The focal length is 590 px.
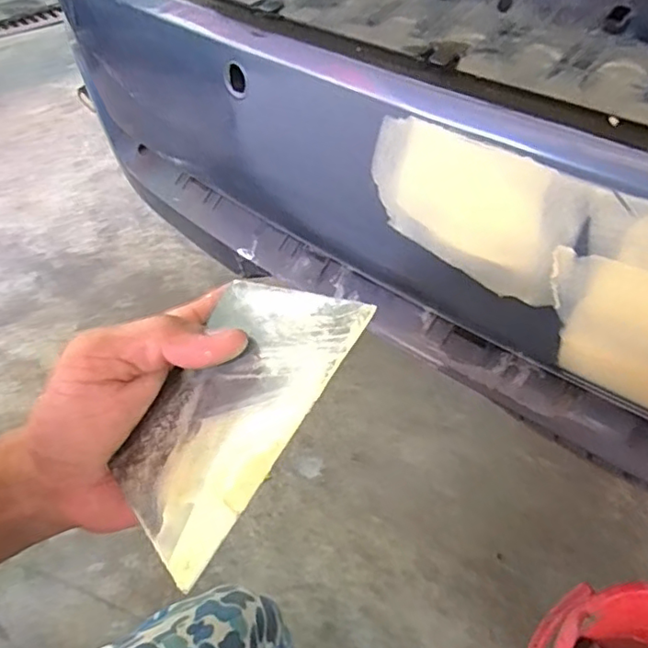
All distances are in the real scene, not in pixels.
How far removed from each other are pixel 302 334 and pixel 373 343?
94.3 cm

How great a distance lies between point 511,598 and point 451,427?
0.970 feet

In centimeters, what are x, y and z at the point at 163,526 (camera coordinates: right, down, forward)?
(-6.2, 7.8, 22.9)

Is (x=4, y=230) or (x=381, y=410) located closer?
(x=381, y=410)

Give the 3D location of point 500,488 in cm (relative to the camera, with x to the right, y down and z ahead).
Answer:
(28.9, 27.0, 97.0)

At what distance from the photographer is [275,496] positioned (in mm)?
963

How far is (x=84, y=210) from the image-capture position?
1483 mm

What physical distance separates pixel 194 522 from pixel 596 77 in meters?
0.267

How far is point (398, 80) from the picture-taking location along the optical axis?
12.10 inches

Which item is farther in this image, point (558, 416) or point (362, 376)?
point (362, 376)

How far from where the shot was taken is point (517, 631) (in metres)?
0.801

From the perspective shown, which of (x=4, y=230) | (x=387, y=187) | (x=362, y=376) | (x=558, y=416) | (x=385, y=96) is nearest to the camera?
(x=385, y=96)

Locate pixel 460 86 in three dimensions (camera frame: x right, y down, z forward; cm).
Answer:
(6.8, -11.8, 29.4)

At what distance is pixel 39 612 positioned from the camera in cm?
84.0

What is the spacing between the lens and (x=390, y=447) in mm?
1021

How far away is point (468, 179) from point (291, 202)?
0.146m

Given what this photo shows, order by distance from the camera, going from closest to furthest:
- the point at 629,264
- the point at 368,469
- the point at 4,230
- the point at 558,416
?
the point at 629,264 → the point at 558,416 → the point at 368,469 → the point at 4,230

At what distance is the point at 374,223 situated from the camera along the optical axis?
0.359 m

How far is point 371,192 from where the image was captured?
0.346 m

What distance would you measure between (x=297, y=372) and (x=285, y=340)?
1.9 cm

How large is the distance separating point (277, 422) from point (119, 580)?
30.84 inches

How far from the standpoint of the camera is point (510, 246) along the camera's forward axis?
0.304 metres

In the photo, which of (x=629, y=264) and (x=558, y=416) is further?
(x=558, y=416)
